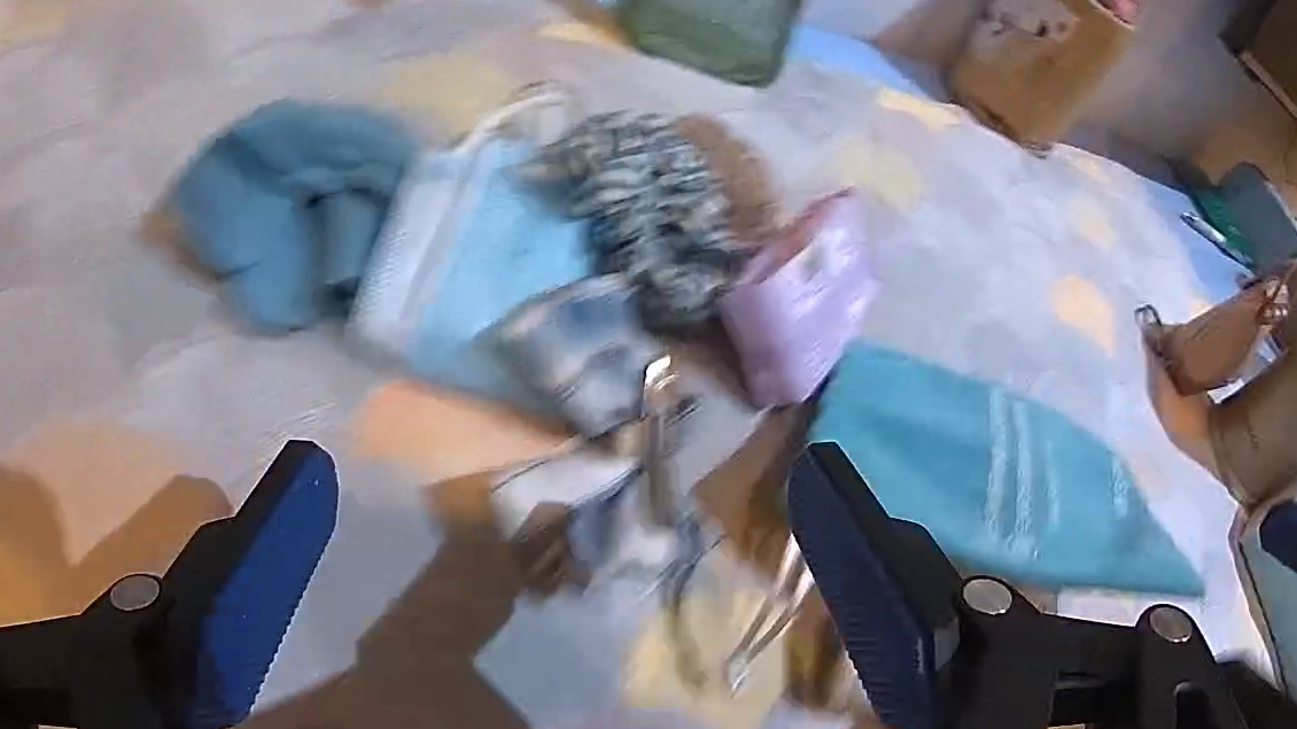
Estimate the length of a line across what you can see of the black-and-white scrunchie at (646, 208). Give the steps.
Physical size ≈ 6.6 cm
Edges: (576, 123), (724, 297)
Size in pixels = √((724 - 576)² + (297 - 123)²) = 228 px
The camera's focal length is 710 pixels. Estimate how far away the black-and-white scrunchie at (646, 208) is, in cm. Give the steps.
Depth = focal length × physical size / size in pixels = 710 × 6.6 / 228 = 20.6 cm
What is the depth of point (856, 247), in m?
0.23
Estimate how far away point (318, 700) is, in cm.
12.7
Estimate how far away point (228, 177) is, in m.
0.18
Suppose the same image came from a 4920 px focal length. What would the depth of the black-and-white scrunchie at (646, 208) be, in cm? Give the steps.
Depth = focal length × physical size / size in pixels = 4920 × 6.6 / 228 = 142.4 cm
